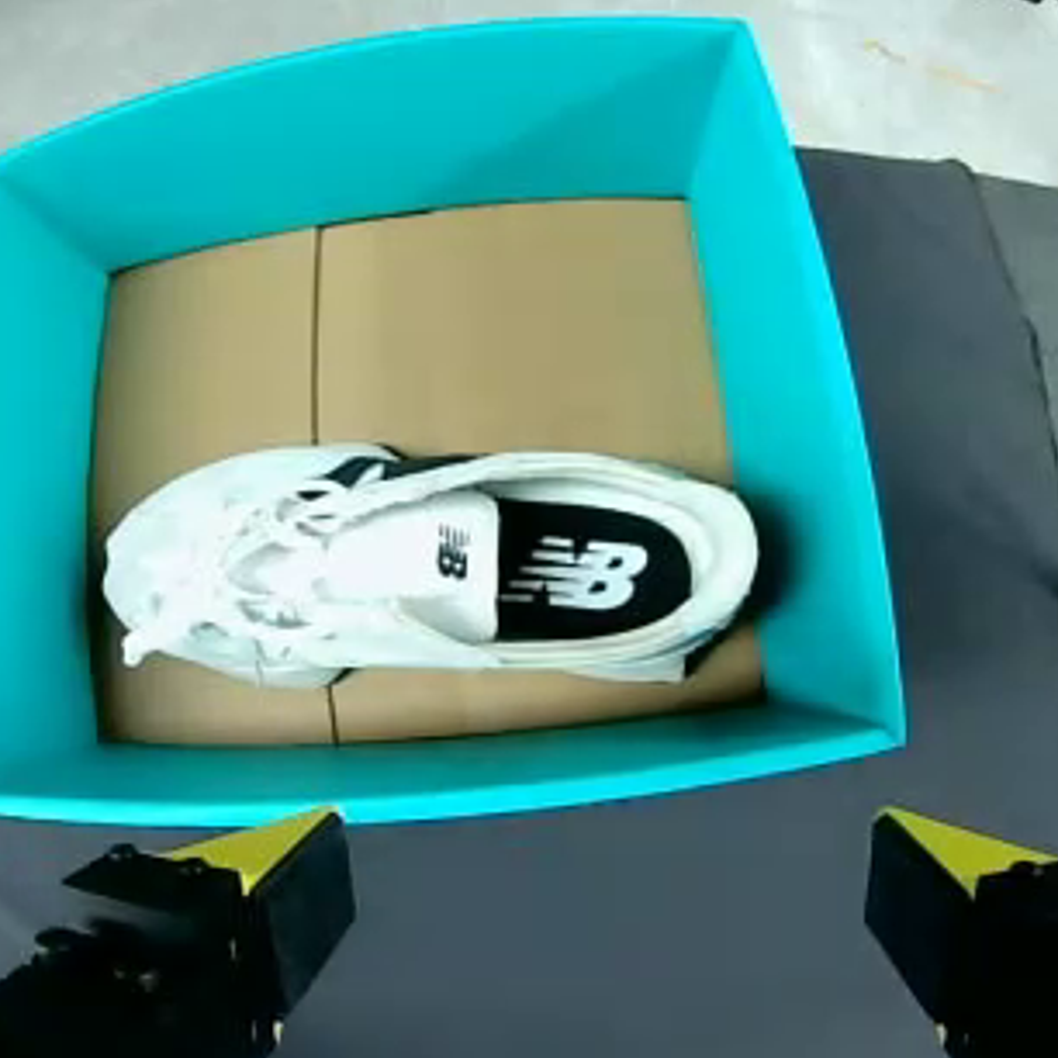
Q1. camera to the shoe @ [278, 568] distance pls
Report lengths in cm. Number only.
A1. 25.5

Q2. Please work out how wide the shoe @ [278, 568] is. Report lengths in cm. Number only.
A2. 7.3

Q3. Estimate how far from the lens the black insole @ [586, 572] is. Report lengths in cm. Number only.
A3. 30.2

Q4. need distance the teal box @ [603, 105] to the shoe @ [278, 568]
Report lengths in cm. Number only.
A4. 25.1

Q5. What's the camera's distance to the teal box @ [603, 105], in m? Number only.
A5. 0.294

